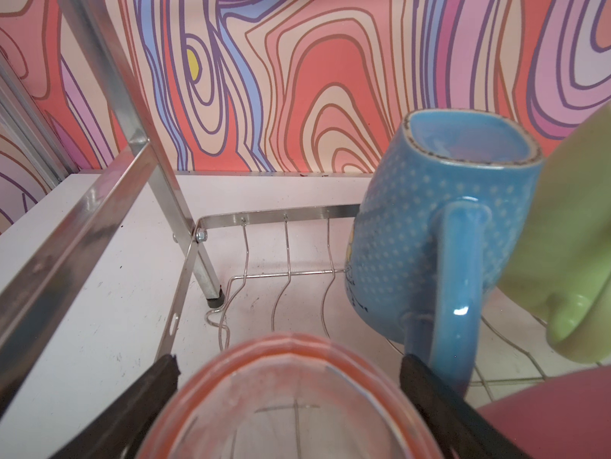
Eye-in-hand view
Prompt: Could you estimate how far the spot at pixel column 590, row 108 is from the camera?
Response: 34.3 centimetres

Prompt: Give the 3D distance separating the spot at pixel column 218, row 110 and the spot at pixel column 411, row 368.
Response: 36.8 centimetres

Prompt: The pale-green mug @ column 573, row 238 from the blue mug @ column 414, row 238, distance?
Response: 9.2 centimetres

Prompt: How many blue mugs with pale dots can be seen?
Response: There is one blue mug with pale dots.

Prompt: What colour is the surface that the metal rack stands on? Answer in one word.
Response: White

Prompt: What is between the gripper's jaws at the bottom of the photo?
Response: A see-through, pinkish round object that looks like a cup is between the jaws.

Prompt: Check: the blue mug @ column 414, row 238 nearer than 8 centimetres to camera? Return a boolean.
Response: false

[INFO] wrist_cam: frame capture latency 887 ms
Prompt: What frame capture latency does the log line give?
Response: 887 ms

